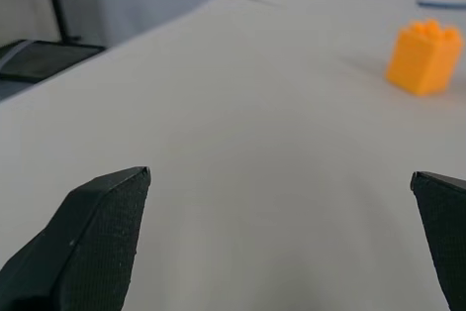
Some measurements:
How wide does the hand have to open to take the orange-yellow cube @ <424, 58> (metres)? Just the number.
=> 0.049
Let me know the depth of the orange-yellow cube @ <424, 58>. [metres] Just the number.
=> 0.283
